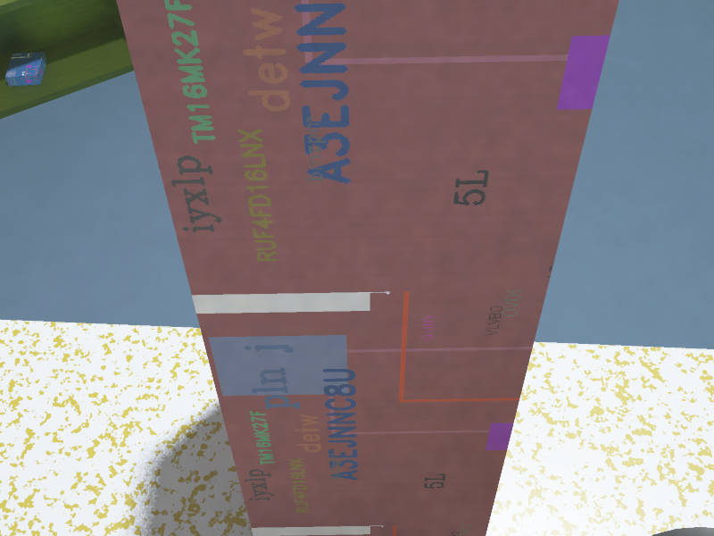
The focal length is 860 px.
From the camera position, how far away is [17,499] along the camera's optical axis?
0.279 meters

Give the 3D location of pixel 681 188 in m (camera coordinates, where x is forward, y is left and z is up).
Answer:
(1.698, -0.638, 0.155)

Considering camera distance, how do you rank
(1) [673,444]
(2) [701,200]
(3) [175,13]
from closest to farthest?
(3) [175,13] < (1) [673,444] < (2) [701,200]

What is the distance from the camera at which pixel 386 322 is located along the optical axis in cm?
17.5

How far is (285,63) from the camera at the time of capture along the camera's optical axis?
0.415 feet

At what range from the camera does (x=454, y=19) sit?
0.397 feet

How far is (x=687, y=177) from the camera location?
171.9 cm

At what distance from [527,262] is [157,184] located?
1.630 meters

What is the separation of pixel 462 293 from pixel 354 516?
0.104 metres

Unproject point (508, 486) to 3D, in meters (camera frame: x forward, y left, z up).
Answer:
(0.280, -0.049, -0.071)

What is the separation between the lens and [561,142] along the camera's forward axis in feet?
0.456

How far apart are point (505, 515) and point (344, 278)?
0.142m

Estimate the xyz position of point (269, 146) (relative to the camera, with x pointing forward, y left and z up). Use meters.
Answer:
(0.139, 0.014, 0.019)

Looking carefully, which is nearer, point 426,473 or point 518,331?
point 518,331

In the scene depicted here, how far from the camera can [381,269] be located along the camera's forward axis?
0.533 ft

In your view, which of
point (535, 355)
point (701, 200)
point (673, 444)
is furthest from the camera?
point (701, 200)

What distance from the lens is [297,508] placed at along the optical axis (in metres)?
0.242

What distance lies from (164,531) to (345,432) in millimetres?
95

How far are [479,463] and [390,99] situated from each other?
0.397ft

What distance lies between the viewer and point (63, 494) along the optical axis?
0.280 m

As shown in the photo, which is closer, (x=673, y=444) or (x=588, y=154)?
(x=673, y=444)

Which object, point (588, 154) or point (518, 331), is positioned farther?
point (588, 154)

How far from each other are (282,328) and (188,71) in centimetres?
6.5
